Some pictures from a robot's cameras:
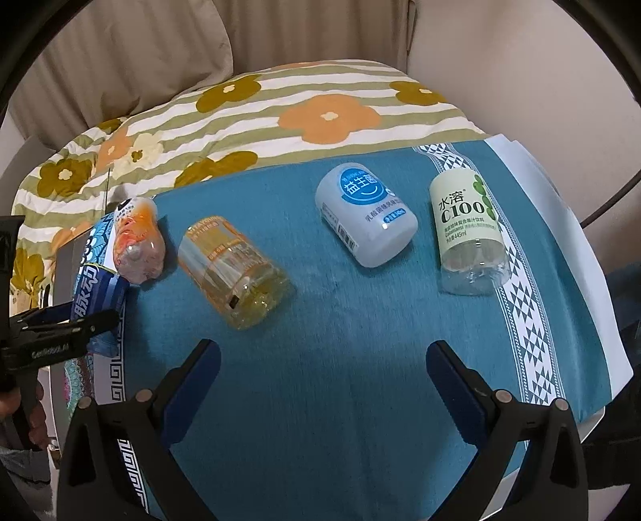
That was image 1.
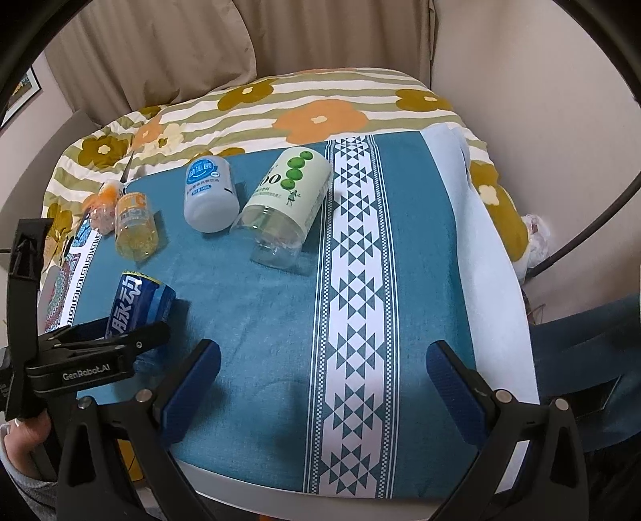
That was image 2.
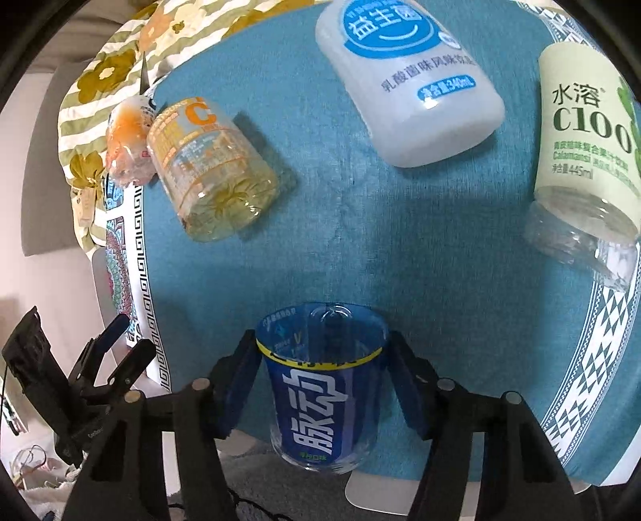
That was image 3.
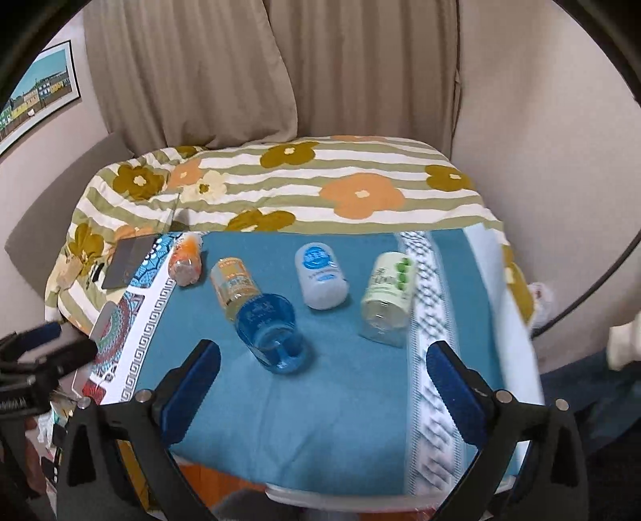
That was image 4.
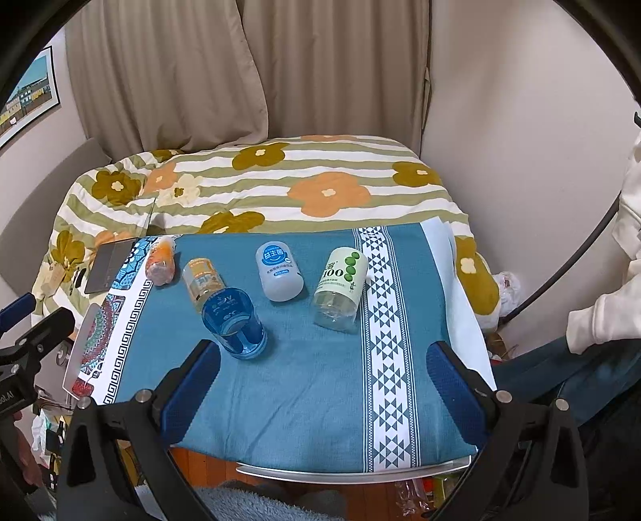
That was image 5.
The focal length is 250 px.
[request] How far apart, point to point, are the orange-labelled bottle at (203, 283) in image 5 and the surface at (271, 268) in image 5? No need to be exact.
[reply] 105 millimeters
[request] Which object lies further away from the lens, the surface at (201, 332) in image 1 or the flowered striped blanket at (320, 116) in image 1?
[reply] The flowered striped blanket at (320, 116) in image 1
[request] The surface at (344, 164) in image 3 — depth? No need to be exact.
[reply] 128 millimeters
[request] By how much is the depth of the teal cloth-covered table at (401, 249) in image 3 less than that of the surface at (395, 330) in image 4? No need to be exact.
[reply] 166 millimeters
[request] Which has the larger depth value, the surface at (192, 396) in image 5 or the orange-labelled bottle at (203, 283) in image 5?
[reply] The orange-labelled bottle at (203, 283) in image 5
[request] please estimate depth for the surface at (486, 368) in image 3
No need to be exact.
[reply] 117 millimeters
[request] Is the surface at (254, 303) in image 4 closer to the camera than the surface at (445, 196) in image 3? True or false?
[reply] False
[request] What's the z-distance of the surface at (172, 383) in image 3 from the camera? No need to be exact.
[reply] 258 millimeters
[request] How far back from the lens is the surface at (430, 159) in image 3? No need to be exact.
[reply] 97 millimeters
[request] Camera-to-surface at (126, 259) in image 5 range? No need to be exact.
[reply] 446 millimeters
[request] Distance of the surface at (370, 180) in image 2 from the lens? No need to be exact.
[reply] 271 millimeters
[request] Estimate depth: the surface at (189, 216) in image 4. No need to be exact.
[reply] 844 millimeters
